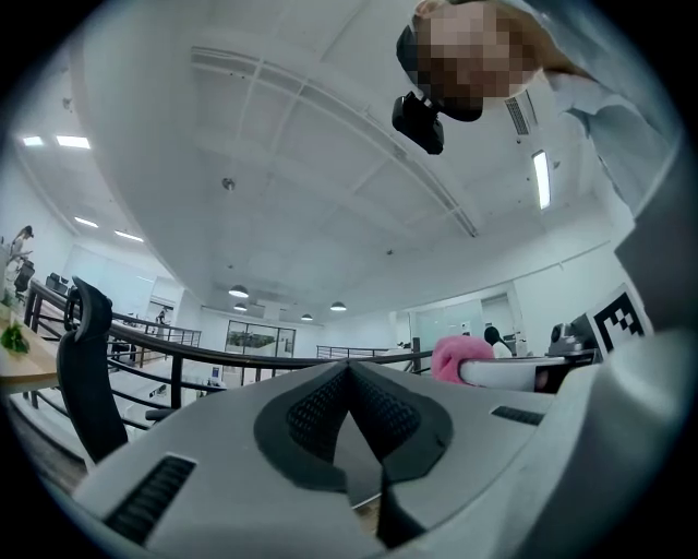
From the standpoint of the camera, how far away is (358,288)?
577.6cm

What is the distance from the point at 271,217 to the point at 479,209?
4292mm

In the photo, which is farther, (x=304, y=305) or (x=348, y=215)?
(x=304, y=305)

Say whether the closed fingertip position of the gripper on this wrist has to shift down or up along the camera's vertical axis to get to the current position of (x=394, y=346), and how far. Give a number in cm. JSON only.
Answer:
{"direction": "down", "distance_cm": 206.1}

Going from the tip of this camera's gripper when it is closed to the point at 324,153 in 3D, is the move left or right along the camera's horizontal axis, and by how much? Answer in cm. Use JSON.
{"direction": "left", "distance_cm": 36.7}

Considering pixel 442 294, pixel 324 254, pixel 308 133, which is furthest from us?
pixel 324 254

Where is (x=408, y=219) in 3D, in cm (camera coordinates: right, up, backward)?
(124.7, 123.8, -326.5)

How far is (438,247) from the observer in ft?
13.124

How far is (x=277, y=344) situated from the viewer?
6.237 meters

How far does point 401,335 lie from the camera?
5.828 m

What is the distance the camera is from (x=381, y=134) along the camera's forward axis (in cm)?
165.8

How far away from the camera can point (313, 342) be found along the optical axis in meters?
6.694

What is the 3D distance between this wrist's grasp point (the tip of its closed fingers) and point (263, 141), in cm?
283.3

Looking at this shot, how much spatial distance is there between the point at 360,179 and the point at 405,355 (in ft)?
8.609

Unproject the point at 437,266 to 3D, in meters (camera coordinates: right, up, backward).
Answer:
(2.288, 0.298, -3.959)

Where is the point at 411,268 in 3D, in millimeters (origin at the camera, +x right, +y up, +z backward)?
(1757, 295, -4474)

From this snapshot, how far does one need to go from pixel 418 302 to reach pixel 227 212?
16.421 ft

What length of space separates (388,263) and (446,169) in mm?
3190

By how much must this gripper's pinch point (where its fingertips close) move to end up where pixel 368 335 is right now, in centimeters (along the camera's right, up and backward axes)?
(63.6, -193.1, -538.7)

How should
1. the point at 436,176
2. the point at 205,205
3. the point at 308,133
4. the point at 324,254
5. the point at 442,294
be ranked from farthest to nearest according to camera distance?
the point at 324,254, the point at 442,294, the point at 205,205, the point at 436,176, the point at 308,133

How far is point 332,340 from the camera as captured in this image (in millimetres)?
6342

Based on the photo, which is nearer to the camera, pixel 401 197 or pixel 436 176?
pixel 436 176

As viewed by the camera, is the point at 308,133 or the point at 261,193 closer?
the point at 308,133

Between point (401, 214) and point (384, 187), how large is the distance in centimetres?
78.3

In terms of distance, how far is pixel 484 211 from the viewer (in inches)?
105.76

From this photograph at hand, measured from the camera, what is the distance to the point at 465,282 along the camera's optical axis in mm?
3422

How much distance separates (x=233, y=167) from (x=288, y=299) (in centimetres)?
558.7
